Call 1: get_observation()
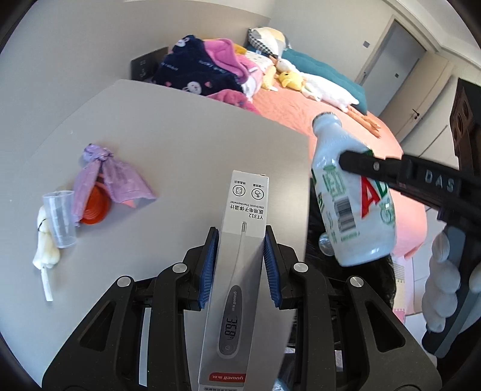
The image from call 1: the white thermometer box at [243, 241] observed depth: 0.103 m
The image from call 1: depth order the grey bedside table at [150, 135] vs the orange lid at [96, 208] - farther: the grey bedside table
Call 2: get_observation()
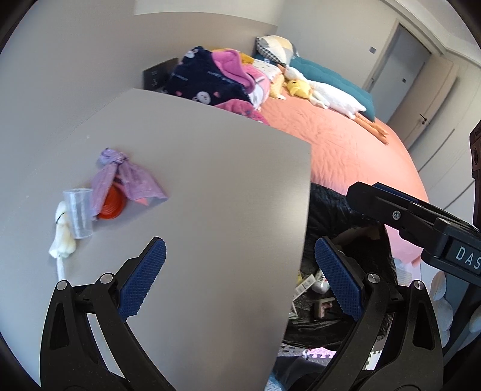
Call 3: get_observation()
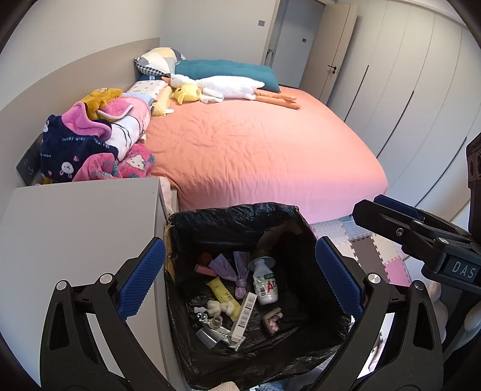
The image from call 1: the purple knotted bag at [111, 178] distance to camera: 0.170 m
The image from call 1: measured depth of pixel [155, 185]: 0.217 m
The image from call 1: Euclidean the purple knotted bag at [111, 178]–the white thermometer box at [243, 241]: 0.167 m
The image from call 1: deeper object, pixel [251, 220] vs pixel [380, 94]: pixel [380, 94]
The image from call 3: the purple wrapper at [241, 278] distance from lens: 0.491 m
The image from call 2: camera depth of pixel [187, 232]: 0.218 m
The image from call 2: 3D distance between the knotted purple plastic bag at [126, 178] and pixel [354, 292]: 0.250 m
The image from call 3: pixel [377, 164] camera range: 1.099 m
